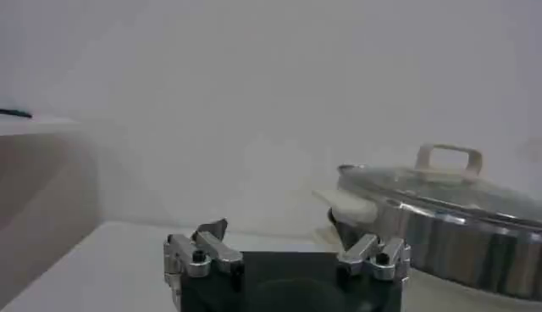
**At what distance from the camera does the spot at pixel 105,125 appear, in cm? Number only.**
60.6

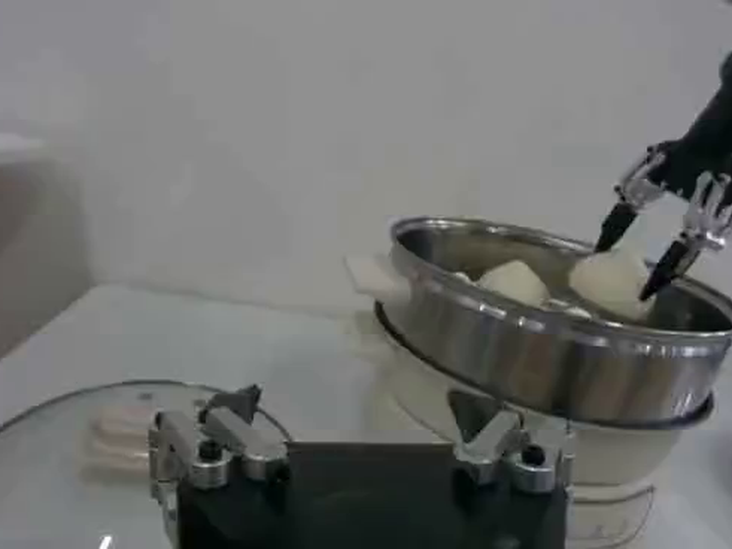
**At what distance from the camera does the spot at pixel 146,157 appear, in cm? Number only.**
70.1

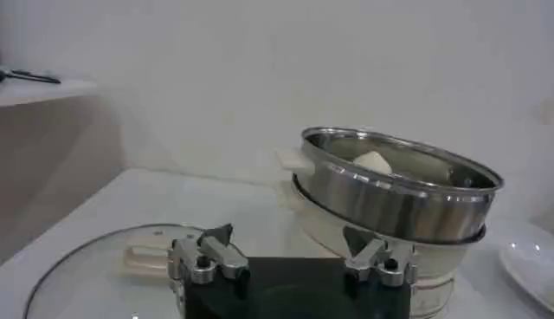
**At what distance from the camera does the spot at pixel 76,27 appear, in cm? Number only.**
66.1

